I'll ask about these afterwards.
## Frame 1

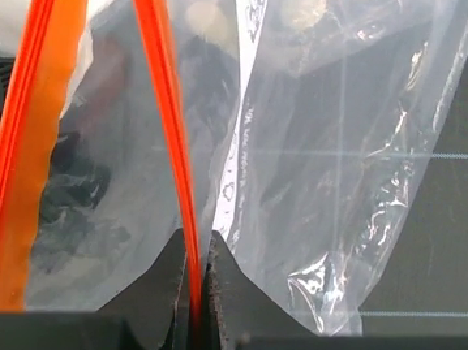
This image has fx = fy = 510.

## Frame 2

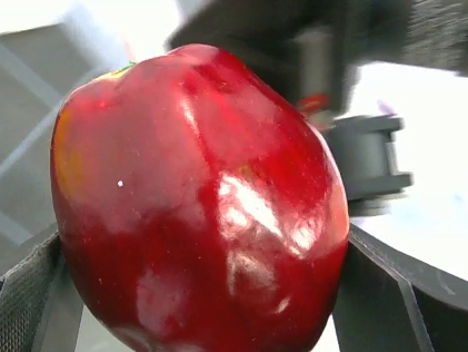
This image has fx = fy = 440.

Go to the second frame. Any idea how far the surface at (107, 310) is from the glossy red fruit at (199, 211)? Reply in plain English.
As the crow flies, the surface at (107, 310) to the glossy red fruit at (199, 211) is 3.6 cm.
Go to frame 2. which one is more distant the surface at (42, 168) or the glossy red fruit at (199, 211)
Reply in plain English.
Comparing the surface at (42, 168) with the glossy red fruit at (199, 211), the object at greater depth is the surface at (42, 168).
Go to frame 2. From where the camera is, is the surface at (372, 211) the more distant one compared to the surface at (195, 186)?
Yes
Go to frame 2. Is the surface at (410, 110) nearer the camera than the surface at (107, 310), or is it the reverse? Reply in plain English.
Comparing the surface at (410, 110) and the surface at (107, 310), the smaller distance from the camera belongs to the surface at (107, 310).
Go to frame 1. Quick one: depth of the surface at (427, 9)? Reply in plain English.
Relative to the camera, the surface at (427, 9) sits at a depth of 33.1 cm.
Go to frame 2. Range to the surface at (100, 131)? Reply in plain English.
From where the picture was taken, the surface at (100, 131) is about 9.5 cm away.
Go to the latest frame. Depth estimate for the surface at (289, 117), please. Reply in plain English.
The scene depth at the surface at (289, 117) is 10.6 cm.
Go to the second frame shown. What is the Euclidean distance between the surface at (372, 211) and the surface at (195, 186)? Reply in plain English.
From the surface at (372, 211) to the surface at (195, 186) it is 33.3 cm.
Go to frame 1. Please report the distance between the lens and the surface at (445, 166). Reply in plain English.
Along the camera's viewing axis, the surface at (445, 166) is 34.6 cm out.
